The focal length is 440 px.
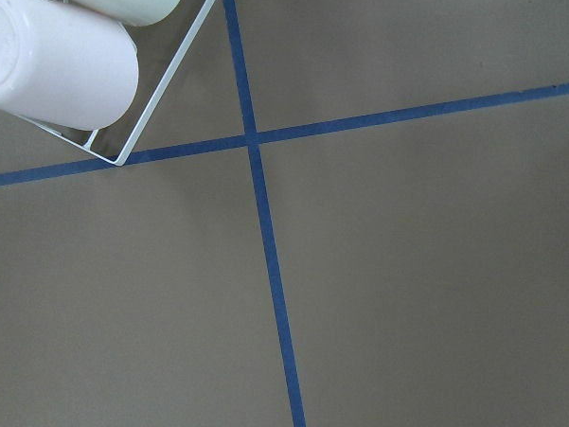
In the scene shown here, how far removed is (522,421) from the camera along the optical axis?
0.367 metres

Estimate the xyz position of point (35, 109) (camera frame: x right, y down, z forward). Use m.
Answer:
(-0.133, -0.056, 0.238)

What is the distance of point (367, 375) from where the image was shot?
367mm

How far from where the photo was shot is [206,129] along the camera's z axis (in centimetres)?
37.2

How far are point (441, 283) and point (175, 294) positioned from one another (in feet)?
0.733

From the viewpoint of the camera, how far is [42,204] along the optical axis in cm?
36.8

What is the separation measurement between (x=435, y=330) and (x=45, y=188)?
0.347 metres

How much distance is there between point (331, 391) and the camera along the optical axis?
366 mm

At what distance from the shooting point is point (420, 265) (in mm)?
370

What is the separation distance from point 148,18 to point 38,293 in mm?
236

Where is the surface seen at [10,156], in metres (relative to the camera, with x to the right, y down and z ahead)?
(-0.227, -0.047, 0.369)

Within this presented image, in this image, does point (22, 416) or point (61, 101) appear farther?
point (22, 416)

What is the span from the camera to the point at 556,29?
37.9cm

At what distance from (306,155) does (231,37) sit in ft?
0.389

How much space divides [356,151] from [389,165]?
31 mm

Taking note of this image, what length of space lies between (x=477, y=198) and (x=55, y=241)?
1.167ft

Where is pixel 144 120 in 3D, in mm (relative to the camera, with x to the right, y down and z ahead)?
(-116, -77, 367)

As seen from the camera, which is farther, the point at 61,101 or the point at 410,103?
the point at 410,103

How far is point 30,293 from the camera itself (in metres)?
0.365

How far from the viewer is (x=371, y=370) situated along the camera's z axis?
14.44 inches

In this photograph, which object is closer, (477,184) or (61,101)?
(61,101)
